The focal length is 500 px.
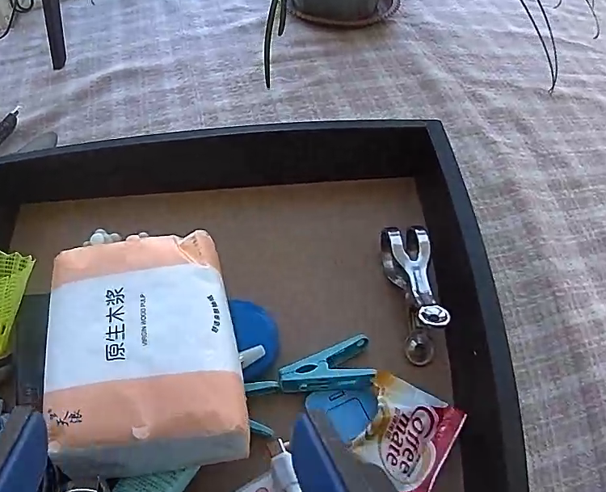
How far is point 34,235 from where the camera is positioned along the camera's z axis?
0.321 metres

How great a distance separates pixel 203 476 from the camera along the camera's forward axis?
238 mm

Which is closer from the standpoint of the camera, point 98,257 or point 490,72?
point 98,257

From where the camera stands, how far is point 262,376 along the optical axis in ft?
0.879

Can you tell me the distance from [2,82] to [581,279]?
1.803 feet

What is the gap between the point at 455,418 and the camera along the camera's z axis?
0.826 feet

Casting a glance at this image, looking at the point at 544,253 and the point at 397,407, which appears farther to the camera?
the point at 544,253

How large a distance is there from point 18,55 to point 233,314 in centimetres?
40.7

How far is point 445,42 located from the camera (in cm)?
45.9

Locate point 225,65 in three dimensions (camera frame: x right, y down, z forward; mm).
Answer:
(-63, -163, 426)

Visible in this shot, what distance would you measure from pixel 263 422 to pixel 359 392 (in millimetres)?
55

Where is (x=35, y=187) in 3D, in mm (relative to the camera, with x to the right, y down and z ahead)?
(-191, -46, 323)

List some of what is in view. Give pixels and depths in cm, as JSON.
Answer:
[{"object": "black tray", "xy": [482, 313], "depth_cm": 24.8}, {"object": "metal clip", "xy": [414, 273], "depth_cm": 28.1}, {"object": "coffee sachet", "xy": [410, 443], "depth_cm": 24.0}, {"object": "blue peg", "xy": [321, 367], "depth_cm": 26.3}]

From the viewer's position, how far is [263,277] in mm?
306

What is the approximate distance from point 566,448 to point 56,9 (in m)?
0.548

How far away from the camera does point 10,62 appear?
1.470 ft

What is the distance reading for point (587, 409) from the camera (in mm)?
268

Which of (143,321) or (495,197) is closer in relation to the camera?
(143,321)
